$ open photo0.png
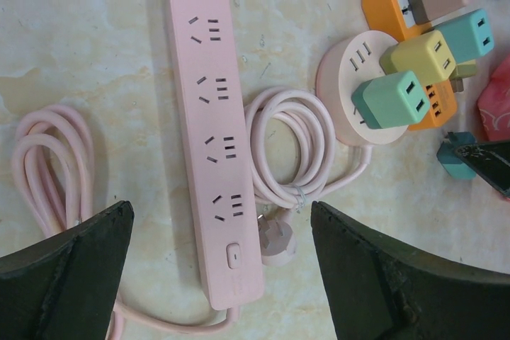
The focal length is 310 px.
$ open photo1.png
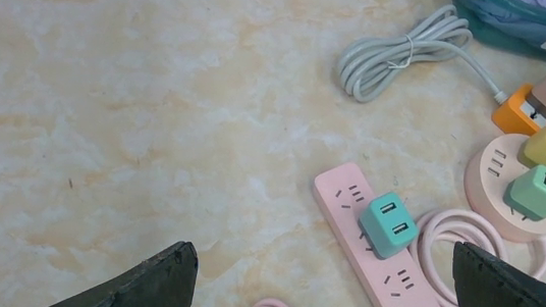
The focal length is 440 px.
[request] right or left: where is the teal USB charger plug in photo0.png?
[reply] right
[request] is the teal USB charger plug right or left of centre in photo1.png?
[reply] right
